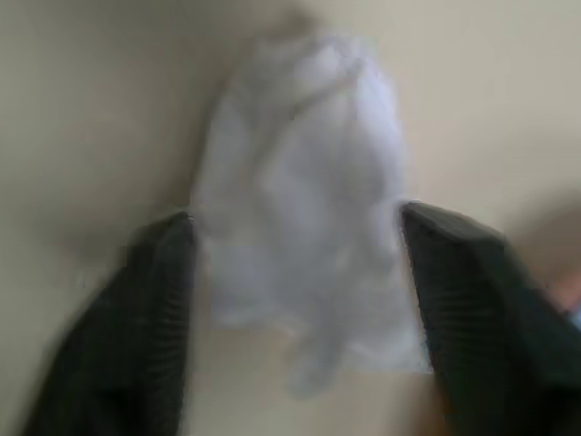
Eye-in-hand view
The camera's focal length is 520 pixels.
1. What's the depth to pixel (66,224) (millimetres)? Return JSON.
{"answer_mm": 97}
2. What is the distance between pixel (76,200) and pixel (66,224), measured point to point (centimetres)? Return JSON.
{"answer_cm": 0.5}
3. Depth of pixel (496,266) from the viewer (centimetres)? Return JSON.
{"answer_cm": 7.4}
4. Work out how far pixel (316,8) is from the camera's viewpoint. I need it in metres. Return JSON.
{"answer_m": 0.130}
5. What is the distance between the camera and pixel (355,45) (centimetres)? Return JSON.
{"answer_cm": 11.8}
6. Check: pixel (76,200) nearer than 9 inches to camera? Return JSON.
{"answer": true}
